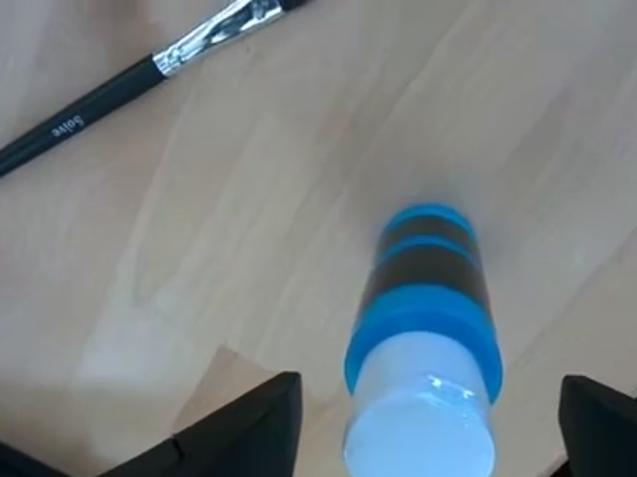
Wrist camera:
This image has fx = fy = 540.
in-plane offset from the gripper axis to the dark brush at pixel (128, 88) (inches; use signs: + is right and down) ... (-3.4, -2.4)
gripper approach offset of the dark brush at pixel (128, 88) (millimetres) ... 78
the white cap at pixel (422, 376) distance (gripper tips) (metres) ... 0.019
